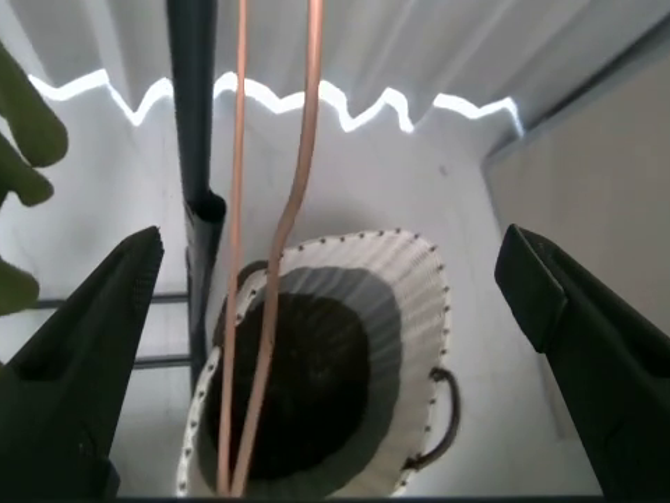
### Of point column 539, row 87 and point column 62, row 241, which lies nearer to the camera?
point column 62, row 241

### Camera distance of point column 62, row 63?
1001 millimeters

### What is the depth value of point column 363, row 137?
1356 millimeters

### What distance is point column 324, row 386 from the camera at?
1049 millimeters

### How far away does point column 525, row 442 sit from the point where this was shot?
1190 millimeters

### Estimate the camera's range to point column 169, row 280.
1035 millimeters

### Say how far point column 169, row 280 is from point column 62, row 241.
258 millimeters

